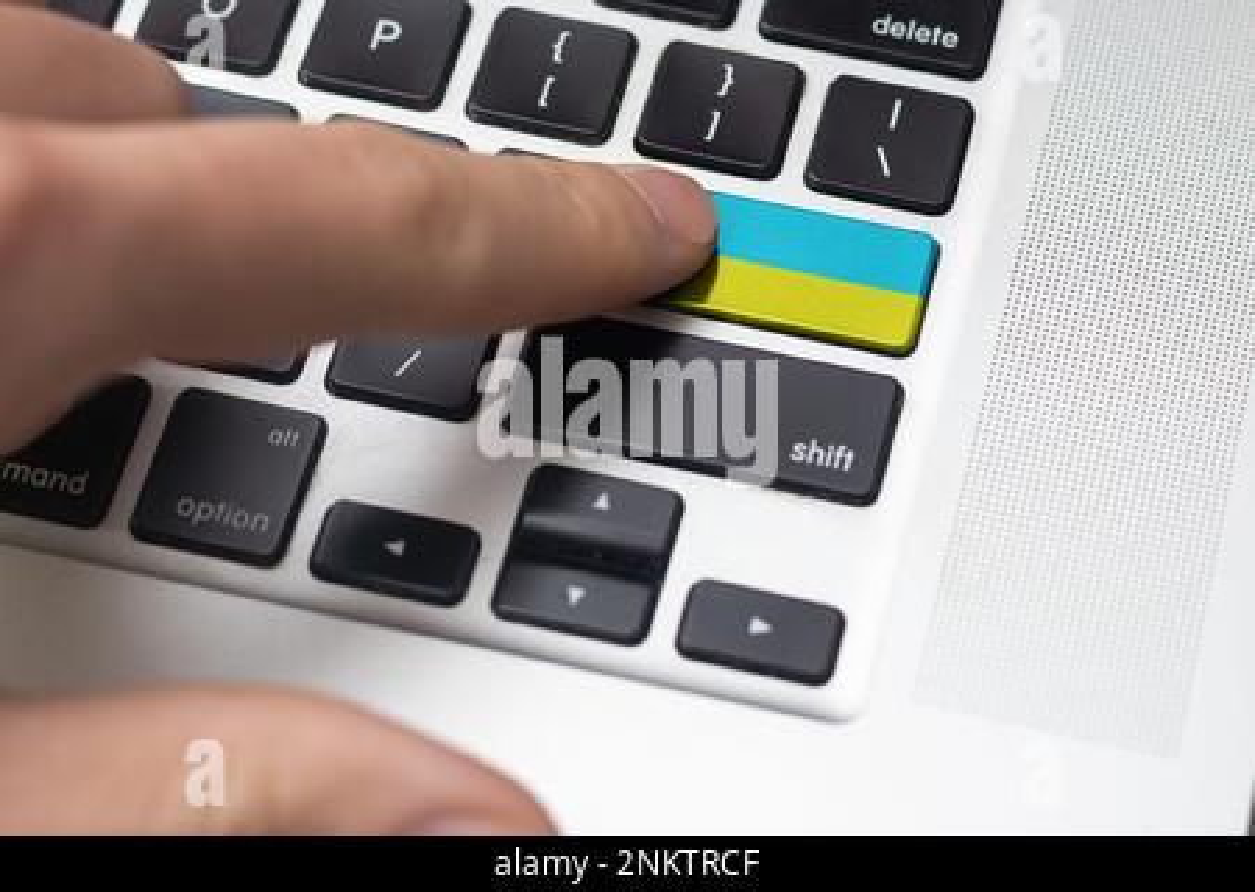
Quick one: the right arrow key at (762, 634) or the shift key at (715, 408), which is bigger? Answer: That's the shift key.
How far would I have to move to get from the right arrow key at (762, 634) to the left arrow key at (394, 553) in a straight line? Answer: About 38 mm, straight-line.
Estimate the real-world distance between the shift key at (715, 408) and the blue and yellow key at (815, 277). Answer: About 19 mm.
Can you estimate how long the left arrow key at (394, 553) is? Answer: It's about 16 mm long.
